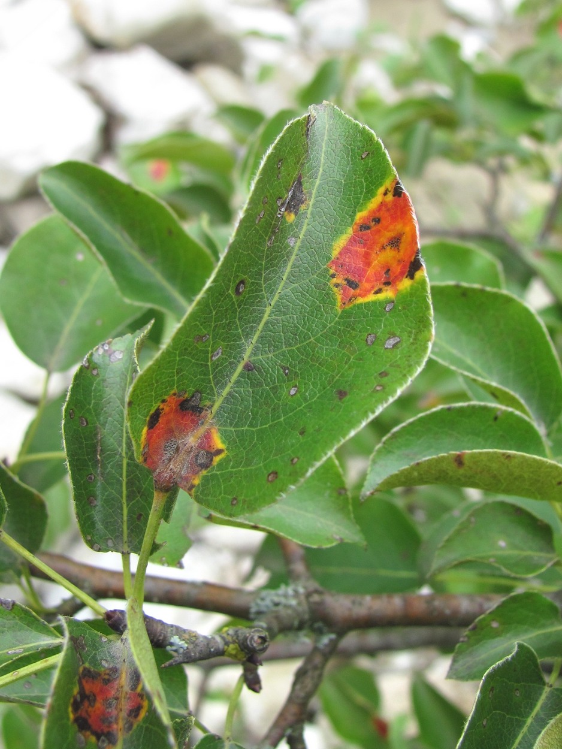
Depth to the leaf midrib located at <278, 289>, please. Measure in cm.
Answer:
17.4 cm
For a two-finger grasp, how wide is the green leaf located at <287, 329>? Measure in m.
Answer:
0.037 m
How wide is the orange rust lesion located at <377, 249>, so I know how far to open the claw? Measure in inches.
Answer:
0.6 in
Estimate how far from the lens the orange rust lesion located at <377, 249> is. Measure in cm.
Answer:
17.3 cm
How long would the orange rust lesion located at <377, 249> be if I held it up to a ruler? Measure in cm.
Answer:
2.2 cm
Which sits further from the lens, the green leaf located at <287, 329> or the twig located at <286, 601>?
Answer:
The twig
